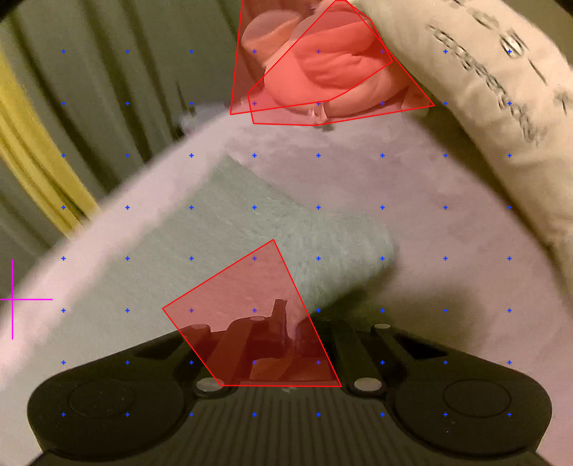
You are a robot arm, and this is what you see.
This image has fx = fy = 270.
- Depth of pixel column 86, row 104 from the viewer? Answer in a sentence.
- It's about 70.4 cm away.
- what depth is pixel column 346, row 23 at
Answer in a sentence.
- The depth is 21.8 cm.
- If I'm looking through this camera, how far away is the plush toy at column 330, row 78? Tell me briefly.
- Maybe 27.3 cm.
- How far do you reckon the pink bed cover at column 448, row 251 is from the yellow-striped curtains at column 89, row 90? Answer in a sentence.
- It's about 119.6 cm.
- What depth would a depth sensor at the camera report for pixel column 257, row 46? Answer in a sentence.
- The camera is 35.7 cm from pixel column 257, row 46.
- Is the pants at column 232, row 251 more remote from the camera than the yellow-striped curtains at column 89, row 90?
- no
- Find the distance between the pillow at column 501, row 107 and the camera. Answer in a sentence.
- It's about 12.8 cm away.
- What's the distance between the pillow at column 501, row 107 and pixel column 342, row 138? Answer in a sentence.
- The distance is about 19.2 cm.
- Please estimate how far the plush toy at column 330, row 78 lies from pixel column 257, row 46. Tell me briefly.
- Somewhere around 19.0 cm.
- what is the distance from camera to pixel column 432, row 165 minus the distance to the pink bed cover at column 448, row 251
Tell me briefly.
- 5.7 cm behind.
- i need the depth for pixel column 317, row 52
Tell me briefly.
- Looks like 24.8 cm.
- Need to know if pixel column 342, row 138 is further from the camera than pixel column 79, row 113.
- no
